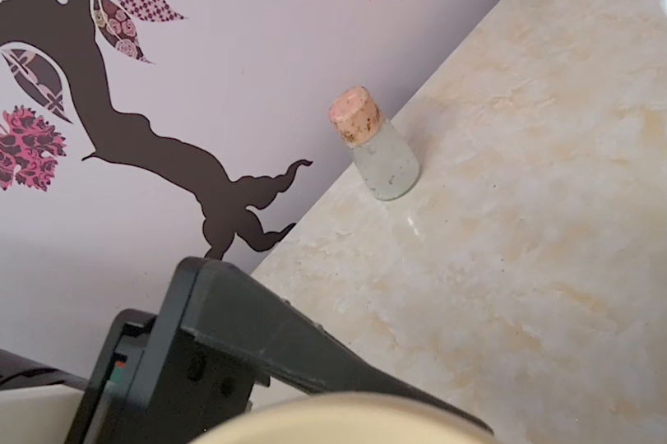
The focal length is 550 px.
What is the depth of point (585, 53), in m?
0.59
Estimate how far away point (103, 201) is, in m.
0.65
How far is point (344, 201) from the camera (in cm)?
68.6
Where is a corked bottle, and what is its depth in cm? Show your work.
Location: (387, 162)
Edge pixels: (344, 93), (404, 193)
Size in the image = √((404 − 344)² + (193 − 93)²) = 117 px
True size ≈ 12.0 cm
Depth = focal length × true size / size in the image = 550 × 12.0 / 117 = 56.4 cm
